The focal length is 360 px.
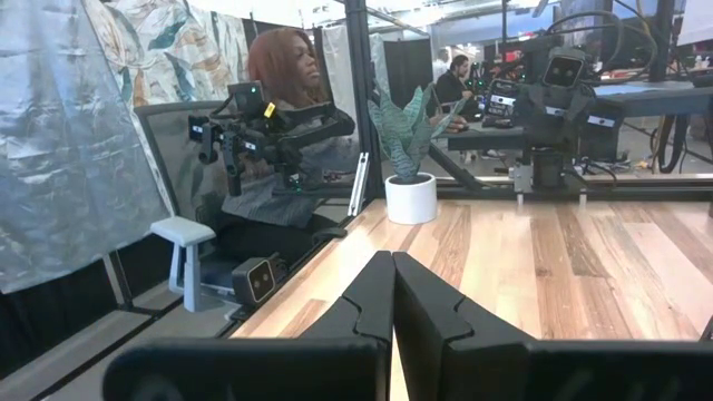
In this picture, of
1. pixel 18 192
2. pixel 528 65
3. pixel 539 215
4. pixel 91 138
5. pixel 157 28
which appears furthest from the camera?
pixel 157 28

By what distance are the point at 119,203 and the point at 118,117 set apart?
40.3cm

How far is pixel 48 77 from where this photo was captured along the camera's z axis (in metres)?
1.401

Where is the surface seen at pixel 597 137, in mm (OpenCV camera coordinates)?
(355, -97, 532)

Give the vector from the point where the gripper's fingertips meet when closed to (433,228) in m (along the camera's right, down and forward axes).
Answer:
(0.121, 0.026, 0.520)

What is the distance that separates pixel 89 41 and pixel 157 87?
51.5cm

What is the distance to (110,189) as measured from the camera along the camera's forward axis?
1655mm

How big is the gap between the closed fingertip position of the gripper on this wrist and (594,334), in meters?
0.335

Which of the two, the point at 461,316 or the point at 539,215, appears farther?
the point at 539,215

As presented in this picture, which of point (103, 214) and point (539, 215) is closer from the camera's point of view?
point (539, 215)

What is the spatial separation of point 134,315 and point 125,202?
0.537 meters

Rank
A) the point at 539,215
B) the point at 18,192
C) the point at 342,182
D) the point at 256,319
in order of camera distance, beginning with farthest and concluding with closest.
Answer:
1. the point at 18,192
2. the point at 342,182
3. the point at 539,215
4. the point at 256,319

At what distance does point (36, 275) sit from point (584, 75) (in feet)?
6.061

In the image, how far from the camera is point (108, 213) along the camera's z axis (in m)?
1.642

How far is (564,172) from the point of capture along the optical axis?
26.96 inches

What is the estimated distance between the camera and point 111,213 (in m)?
1.659

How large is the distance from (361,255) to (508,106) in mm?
321

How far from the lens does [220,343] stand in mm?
36

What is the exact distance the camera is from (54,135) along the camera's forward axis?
1425 millimetres

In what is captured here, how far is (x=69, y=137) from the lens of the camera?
1484 mm

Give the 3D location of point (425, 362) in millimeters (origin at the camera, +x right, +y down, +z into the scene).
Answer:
(13, 32, 72)

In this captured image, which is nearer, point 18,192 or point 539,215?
point 539,215

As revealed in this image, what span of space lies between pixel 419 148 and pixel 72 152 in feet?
5.080

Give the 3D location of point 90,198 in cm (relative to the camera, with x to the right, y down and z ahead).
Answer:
(-116.7, -1.9, 156.8)

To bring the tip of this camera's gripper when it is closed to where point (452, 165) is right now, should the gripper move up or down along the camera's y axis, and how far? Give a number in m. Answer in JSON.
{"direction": "up", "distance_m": 0.096}

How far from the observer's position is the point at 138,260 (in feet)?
5.833

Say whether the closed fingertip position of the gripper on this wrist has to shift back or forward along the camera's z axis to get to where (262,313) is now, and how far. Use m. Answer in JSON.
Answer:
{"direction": "forward", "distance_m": 0.334}
